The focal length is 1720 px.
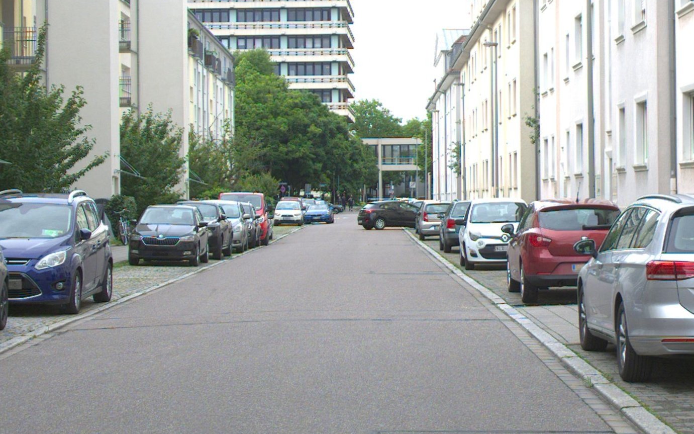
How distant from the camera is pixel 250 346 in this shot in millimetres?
16838

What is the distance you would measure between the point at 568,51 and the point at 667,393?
4819 centimetres

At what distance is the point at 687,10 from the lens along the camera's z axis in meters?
35.4

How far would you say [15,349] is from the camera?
58.0 feet

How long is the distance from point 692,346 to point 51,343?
8.12 m

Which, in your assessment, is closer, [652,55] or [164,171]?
[652,55]

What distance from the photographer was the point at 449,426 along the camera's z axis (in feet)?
36.3

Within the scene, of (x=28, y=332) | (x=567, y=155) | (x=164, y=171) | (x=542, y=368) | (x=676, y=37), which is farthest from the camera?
(x=164, y=171)

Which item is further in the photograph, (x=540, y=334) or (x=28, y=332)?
(x=28, y=332)

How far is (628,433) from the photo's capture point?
10809 mm

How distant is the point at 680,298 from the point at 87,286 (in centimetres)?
1233

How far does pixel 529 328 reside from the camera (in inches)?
746

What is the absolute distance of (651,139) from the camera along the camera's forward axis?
38517 millimetres

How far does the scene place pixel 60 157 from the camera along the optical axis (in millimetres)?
48215

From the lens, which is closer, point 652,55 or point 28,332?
point 28,332

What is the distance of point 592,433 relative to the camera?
10.8 meters

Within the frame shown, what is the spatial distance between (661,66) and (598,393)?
81.0ft

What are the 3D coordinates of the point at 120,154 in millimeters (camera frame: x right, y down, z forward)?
(-7977, -2193, 60930)

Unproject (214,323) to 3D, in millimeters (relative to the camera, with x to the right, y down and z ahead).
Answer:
(-1526, 1220, 19852)

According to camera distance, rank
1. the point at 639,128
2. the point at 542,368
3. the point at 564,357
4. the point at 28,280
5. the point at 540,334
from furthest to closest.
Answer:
1. the point at 639,128
2. the point at 28,280
3. the point at 540,334
4. the point at 564,357
5. the point at 542,368

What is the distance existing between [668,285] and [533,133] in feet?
193

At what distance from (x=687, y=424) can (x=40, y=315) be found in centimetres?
1250

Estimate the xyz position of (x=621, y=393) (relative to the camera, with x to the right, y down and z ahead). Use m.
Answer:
(2.03, 1.29, 12.69)
